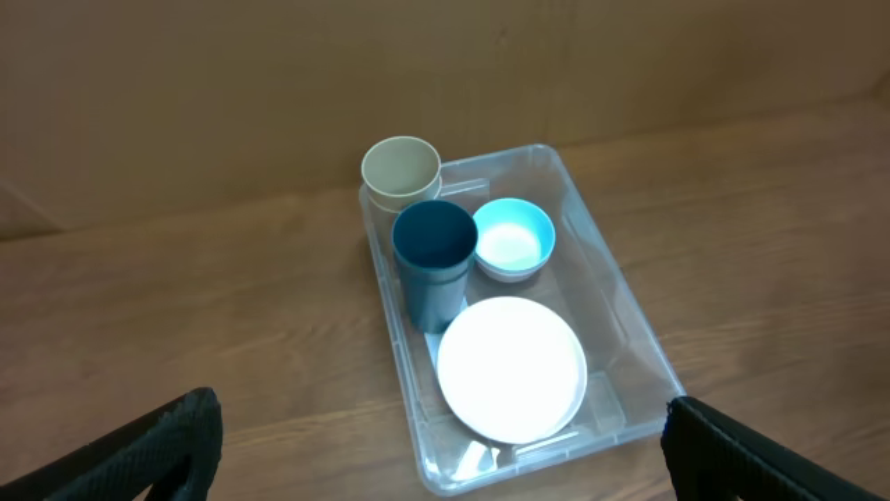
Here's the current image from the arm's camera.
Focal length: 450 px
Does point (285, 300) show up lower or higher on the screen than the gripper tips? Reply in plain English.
Point (285, 300) is higher in the photo.
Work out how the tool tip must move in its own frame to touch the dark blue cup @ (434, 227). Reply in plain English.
Move 14 mm to the left, 129 mm down and 404 mm forward.
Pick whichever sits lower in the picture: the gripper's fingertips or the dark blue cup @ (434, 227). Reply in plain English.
The gripper's fingertips are lower in the picture.
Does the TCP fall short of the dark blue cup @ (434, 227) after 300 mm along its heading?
yes
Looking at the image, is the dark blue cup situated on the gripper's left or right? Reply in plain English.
It's left for the dark blue cup.
